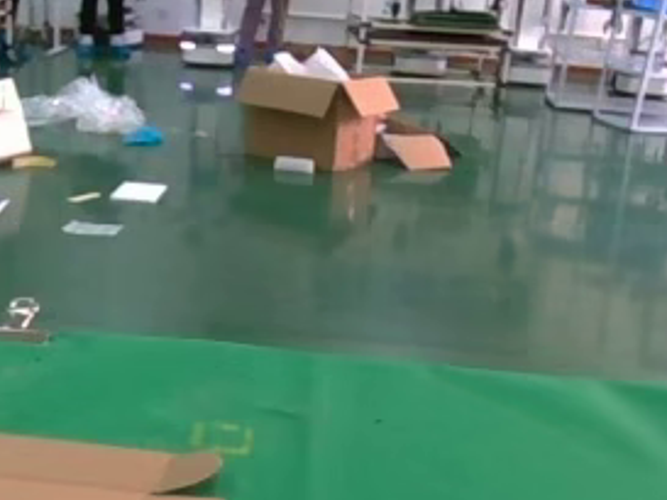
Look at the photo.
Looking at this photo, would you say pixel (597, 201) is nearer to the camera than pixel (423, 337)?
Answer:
no
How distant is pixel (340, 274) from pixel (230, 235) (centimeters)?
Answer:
My estimate is 51 centimetres.
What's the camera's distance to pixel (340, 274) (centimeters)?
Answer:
Estimated at 325 centimetres.
